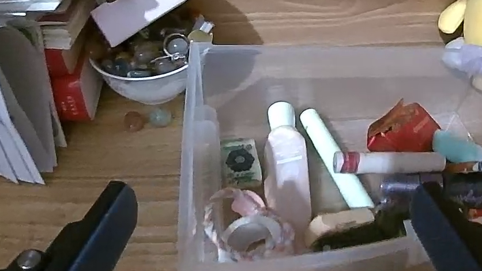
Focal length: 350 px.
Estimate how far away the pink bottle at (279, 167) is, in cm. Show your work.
Real size ≈ 3.0 cm
Endpoints: (265, 169), (307, 166)
Apparent size = √((307 - 265)² + (169 - 166)²) = 42 px
Depth = focal length × real size / apparent size = 350 × 3.0 / 42 = 25.0 cm
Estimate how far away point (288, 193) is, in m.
0.225
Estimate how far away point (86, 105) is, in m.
0.252
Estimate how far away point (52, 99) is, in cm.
23.2
